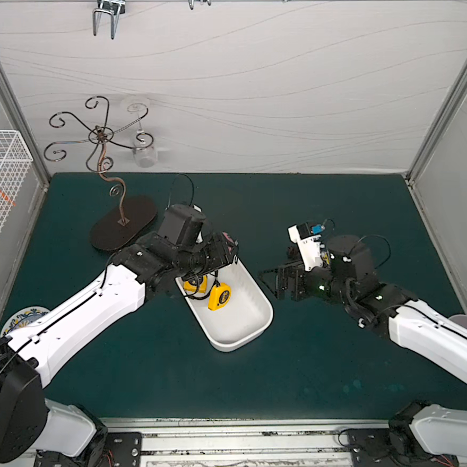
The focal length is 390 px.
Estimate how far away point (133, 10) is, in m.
0.872
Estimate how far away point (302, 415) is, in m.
0.794
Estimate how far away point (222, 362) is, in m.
0.865
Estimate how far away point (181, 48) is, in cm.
94.8
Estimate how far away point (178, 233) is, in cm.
61.1
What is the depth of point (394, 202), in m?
1.195
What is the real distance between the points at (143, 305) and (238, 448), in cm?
40.6
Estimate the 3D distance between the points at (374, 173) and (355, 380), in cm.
68.5
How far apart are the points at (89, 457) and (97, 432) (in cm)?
5.0
